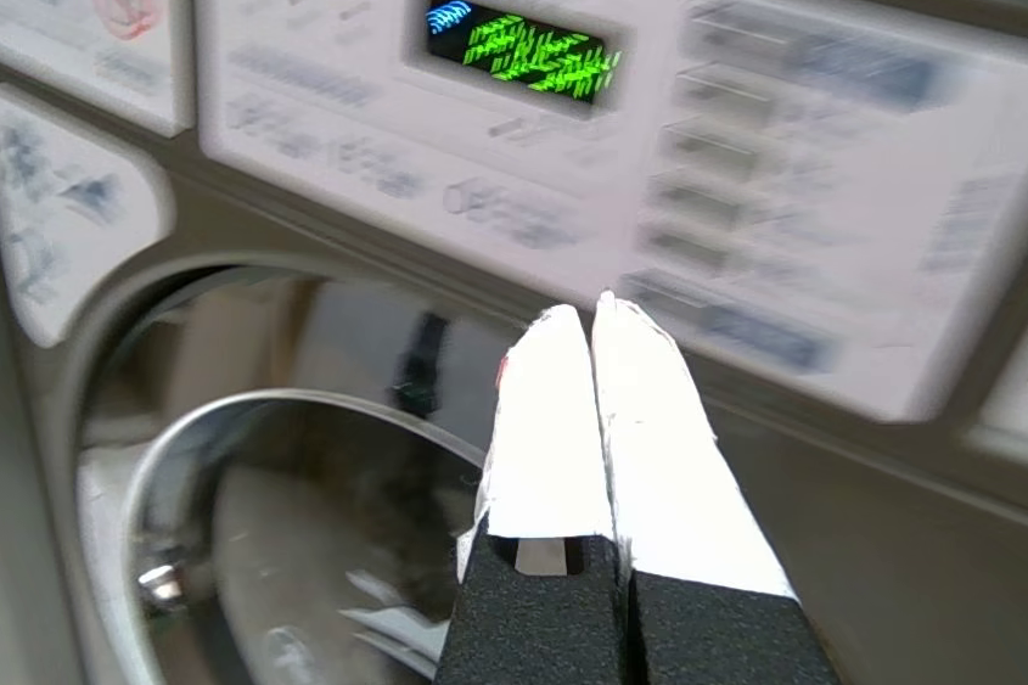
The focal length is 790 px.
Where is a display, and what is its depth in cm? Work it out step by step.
Pixel: (539, 56)
Endpoints: (507, 83), (526, 15)
Span in pixels = √((526 − 507)² + (83 − 15)²) = 71 px
Physical span ≈ 2.1 cm
Depth = focal length × physical span / span in pixels = 790 × 2.1 / 71 = 23.4 cm
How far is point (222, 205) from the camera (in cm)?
34.1
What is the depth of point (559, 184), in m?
0.26
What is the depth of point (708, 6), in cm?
21.1
